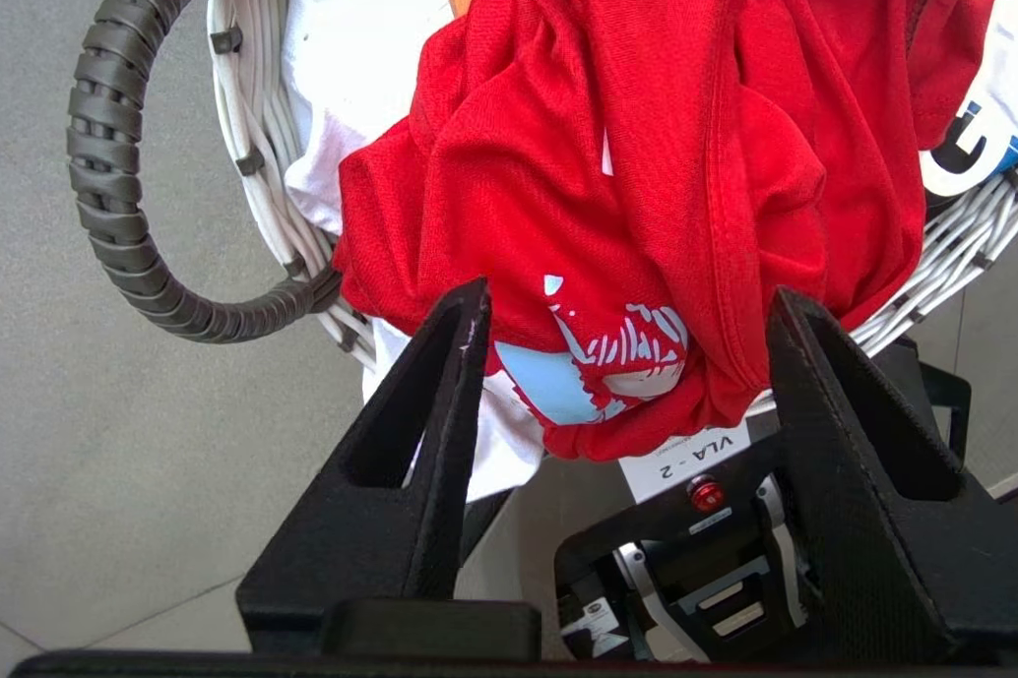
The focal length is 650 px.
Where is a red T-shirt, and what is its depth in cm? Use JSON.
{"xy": [632, 165], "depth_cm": 17.3}
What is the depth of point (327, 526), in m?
0.081
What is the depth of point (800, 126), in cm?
20.6
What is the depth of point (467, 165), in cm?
18.1
